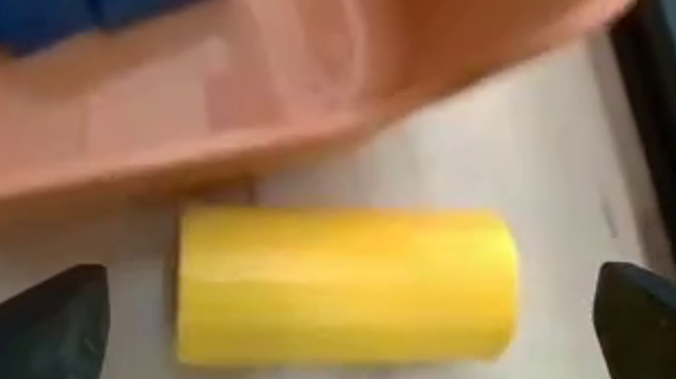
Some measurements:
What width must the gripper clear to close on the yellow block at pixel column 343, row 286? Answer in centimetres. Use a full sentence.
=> Edge to edge, the yellow block at pixel column 343, row 286 spans 3.0 cm.
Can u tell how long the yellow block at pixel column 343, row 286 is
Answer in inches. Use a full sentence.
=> The longest side of the yellow block at pixel column 343, row 286 is approximately 2.5 in.
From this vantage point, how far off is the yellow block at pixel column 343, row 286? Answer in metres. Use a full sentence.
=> The depth of the yellow block at pixel column 343, row 286 is 0.129 m.
